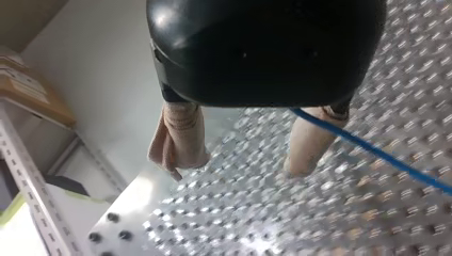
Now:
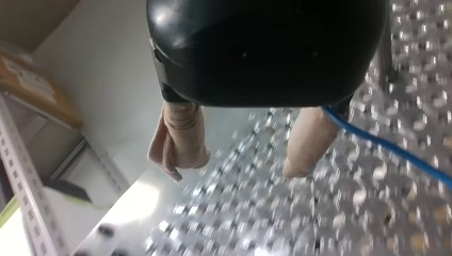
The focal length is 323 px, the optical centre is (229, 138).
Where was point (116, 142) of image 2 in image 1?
[109, 139]
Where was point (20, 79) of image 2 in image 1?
[13, 81]
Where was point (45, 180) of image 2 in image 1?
[46, 177]
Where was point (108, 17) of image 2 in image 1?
[95, 17]
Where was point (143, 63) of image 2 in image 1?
[132, 62]
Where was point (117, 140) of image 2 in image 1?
[110, 137]
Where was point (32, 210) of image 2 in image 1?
[38, 204]
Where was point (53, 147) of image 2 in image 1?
[48, 145]
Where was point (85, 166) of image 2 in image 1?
[80, 163]
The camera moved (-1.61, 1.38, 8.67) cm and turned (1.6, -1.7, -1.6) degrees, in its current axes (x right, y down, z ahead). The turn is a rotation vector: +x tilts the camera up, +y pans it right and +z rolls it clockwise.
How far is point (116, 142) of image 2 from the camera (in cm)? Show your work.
In image 1: (109, 139)
Lens distortion: small
Corrected for the turn = (109, 139) rotated by (-1.6, 1.7, 1.6) degrees = (120, 145)
Disparity in x = 120 - 116 = 4 px, too small to triangulate
Depth by eye: about 135.8 cm
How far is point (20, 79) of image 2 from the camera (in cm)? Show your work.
In image 1: (13, 81)
Lens distortion: small
Corrected for the turn = (13, 81) rotated by (-1.6, 1.7, 1.6) degrees = (29, 86)
Disparity in x = 29 - 20 = 9 px, too small to triangulate
Depth by eye: about 130.4 cm
